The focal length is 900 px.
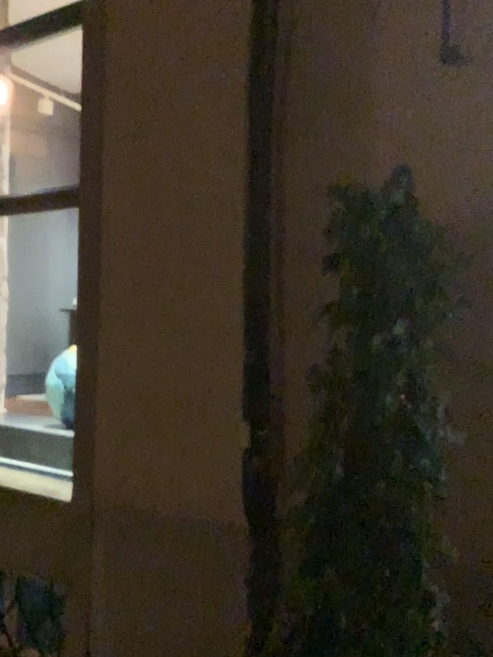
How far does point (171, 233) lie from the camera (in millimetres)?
3594

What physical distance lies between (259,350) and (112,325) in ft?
2.40

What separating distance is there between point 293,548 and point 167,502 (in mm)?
1048

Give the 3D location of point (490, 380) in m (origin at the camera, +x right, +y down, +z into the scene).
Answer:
(0.76, 0.16, 2.84)

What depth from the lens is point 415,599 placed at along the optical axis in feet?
8.15

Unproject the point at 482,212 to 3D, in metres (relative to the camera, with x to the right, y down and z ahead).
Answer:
(0.73, -0.36, 2.86)

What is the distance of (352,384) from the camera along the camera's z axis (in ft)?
8.52

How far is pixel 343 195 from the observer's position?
8.73 feet

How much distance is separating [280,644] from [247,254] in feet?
4.77

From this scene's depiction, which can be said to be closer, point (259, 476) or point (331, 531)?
point (331, 531)

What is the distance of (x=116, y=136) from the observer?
3788 millimetres

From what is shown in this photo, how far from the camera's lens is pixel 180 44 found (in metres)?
3.60

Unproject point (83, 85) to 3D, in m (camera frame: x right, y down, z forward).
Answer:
(-0.70, -1.04, 3.90)

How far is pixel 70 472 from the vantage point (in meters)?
3.89

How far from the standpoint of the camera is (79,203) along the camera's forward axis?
394cm

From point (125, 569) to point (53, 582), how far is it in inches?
19.1

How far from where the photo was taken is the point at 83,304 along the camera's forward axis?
387cm

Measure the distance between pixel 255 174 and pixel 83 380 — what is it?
1.16 m

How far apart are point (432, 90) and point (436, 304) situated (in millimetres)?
800
